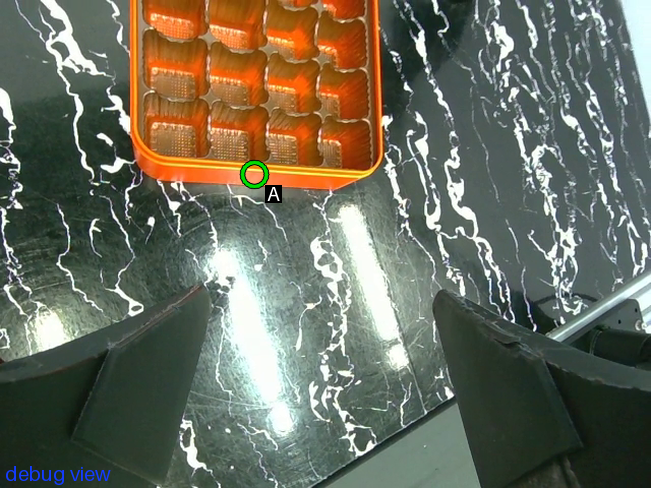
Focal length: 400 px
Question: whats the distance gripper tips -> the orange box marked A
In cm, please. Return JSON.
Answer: {"value_cm": 16.7}

